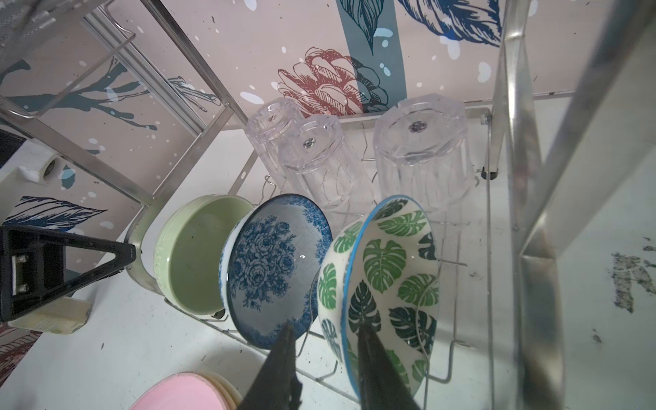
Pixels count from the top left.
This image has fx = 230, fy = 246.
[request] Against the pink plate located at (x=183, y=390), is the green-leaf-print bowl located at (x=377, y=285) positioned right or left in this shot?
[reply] right
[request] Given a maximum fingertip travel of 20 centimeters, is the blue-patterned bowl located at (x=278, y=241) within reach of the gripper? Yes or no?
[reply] yes
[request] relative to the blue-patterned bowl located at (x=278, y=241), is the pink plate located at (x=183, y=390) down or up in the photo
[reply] down
